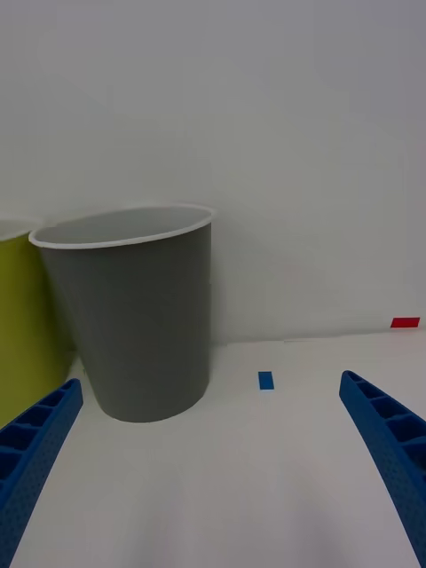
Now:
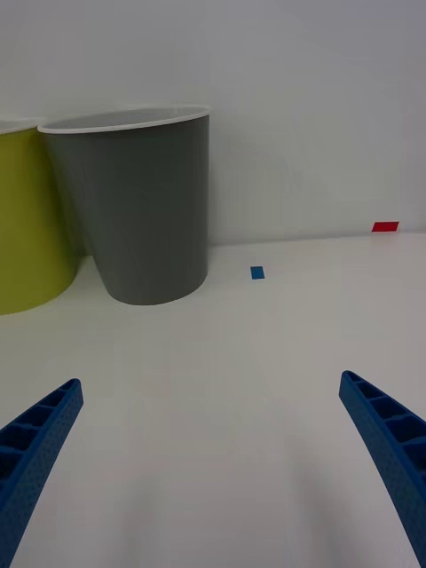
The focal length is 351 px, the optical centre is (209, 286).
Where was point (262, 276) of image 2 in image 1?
[271, 385]
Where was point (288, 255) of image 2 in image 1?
[300, 356]
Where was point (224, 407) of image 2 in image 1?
out of view
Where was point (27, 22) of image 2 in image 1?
[35, 132]
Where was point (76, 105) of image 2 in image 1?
[78, 204]
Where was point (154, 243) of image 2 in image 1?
[150, 358]
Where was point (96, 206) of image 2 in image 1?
[86, 319]
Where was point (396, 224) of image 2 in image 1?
[417, 319]
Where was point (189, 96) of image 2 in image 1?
[193, 195]
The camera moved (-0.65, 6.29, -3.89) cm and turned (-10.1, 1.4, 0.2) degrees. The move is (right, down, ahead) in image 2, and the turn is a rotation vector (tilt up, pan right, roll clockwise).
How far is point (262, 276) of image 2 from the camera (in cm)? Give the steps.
Match in image 1: (271, 385)
Lens distortion: small
With the camera's turn undone = (271, 385) rotated by (10.1, -1.4, -0.2) degrees = (261, 320)
Shift in y = 320 - 276 = 44 px
Pixels from centre = 320 - 286 = 34 px
Depth = (focal length * move down - pixels from centre * move ahead) / shift = (351 * 6.29 - 34 * (-3.89)) / 44 = (2207.79 - (-132.26)) / 44 = 2340.05 / 44 = 53.2 cm
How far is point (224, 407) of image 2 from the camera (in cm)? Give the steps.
Match in image 1: out of view, so can't triangulate
Depth ≈ 32.7 cm
